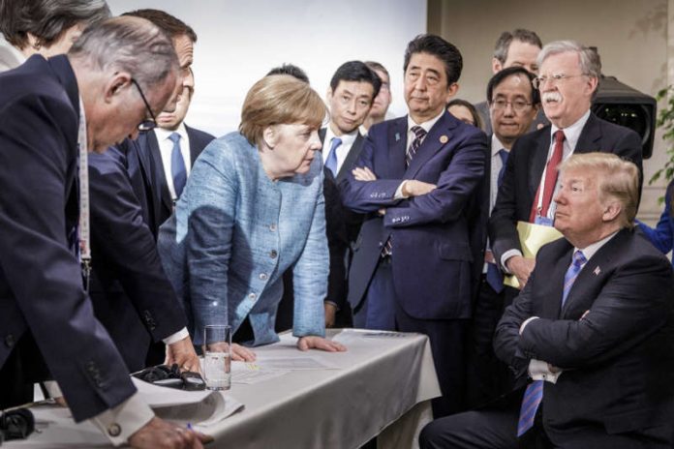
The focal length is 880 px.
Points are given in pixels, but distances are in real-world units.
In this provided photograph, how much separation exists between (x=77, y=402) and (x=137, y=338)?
74 cm

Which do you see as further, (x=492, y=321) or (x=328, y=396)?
(x=492, y=321)

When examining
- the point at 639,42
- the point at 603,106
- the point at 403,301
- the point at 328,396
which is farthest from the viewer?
the point at 639,42

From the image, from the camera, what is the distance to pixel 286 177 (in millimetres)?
2543

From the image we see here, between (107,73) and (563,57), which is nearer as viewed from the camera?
(107,73)

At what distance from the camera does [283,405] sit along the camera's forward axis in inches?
72.1

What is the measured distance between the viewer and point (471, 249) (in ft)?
11.3

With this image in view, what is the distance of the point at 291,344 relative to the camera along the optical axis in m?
2.59

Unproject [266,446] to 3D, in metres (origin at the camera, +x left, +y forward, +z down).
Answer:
(0.14, 1.77, 0.45)

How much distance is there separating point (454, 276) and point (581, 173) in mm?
763

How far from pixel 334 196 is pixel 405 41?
70.2 inches

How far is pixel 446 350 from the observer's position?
330 cm

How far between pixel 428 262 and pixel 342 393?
1.16 metres

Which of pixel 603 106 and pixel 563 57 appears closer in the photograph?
pixel 563 57

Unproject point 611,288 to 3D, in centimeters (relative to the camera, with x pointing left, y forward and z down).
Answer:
(-76, 243, 18)

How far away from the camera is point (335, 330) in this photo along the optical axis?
2.91m

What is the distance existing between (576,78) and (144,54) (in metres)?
2.19

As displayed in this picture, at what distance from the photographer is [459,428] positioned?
2.69 metres

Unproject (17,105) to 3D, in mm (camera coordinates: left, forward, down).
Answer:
(481, 1321, -179)

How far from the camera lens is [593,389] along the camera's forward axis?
240 centimetres

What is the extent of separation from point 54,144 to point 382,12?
11.7 feet

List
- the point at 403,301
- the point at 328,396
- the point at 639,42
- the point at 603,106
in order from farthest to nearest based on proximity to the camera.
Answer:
the point at 639,42
the point at 603,106
the point at 403,301
the point at 328,396

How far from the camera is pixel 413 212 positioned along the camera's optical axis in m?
3.23
